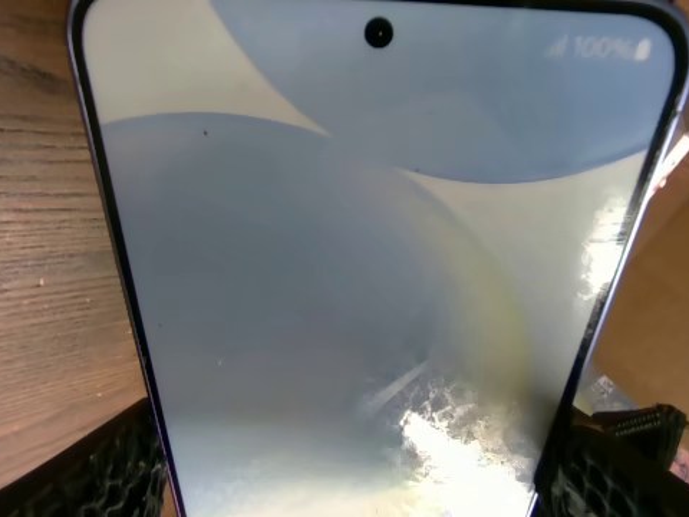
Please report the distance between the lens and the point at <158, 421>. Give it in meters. I'd estimate 0.085 m.
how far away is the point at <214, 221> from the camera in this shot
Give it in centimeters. Roughly 6.9 cm from the viewpoint.
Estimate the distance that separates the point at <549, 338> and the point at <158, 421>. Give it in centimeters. Just about 6.9 cm.
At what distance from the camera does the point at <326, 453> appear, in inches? 3.5 in from the camera.
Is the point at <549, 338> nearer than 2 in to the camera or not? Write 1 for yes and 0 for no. 0
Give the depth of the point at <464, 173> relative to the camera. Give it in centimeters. Estimated at 6.4 cm.
